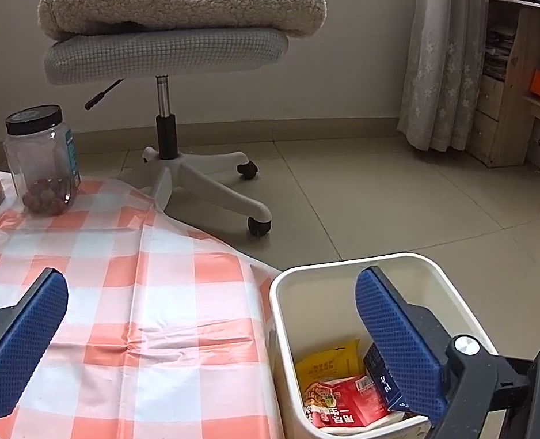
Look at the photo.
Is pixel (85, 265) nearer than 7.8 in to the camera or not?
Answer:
no
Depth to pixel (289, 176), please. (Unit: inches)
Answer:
about 46.8 in
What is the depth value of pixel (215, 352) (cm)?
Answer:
about 32.0 cm
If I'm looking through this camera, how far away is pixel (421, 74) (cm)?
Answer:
about 119.1 cm
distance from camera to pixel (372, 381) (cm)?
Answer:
about 44.7 cm
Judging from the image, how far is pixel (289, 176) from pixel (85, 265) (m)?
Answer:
about 0.865 m
